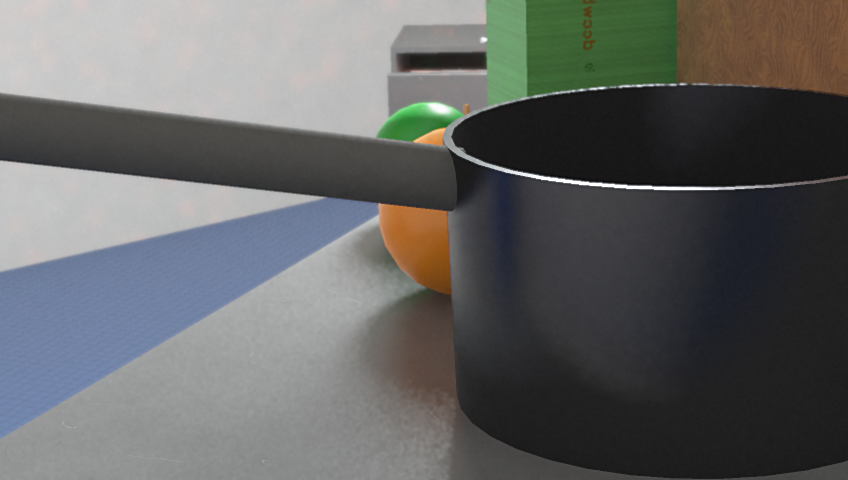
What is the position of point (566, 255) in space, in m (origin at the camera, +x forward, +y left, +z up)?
(0.580, -0.045, -0.005)

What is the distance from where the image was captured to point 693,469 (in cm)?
58.6

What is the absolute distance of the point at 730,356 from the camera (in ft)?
1.884

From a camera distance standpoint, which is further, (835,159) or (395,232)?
(395,232)

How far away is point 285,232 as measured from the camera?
4146 mm

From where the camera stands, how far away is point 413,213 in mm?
750

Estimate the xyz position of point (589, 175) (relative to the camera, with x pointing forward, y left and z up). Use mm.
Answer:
(723, -65, 25)

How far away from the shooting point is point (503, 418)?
2.028 ft

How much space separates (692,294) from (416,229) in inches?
7.94

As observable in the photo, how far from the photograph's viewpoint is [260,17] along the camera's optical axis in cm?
421.9

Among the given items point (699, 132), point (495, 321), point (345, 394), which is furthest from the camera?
point (699, 132)

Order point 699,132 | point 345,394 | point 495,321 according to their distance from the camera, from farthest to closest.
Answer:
point 699,132 → point 345,394 → point 495,321

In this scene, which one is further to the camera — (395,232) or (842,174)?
(395,232)

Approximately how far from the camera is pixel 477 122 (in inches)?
26.74

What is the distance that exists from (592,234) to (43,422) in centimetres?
21.3

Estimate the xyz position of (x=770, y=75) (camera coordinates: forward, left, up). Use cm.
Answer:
(80.6, -15.1, 7.2)

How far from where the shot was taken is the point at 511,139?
2.292 feet

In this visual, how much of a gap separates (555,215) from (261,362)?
174mm

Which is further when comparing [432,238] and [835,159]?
[432,238]

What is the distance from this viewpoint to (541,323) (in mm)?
593

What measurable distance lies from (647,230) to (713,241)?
0.066ft

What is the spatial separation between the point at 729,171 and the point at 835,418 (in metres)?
0.157

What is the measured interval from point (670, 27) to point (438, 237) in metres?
0.245
